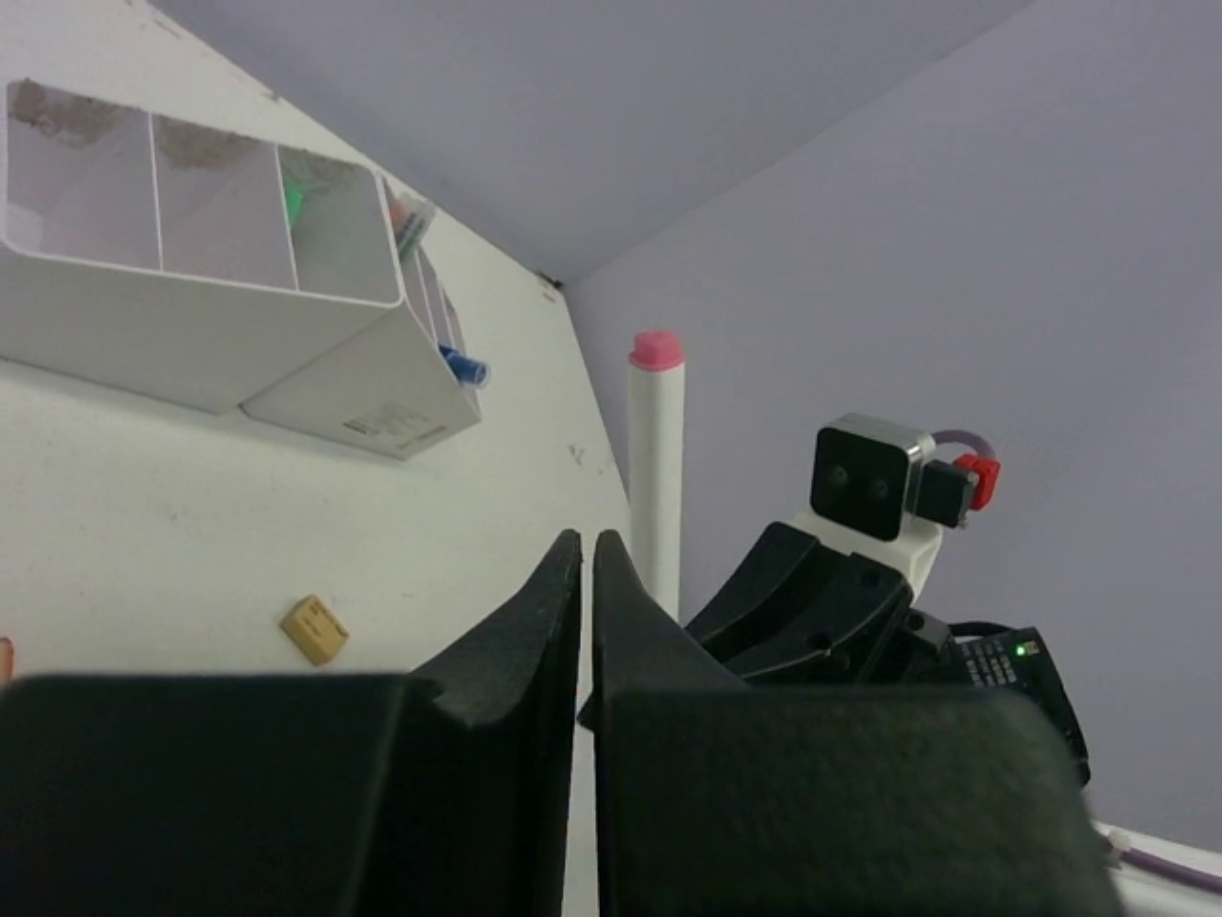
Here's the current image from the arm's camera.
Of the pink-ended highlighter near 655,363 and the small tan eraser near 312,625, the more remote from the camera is the small tan eraser.
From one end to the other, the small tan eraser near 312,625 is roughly 3.4cm.
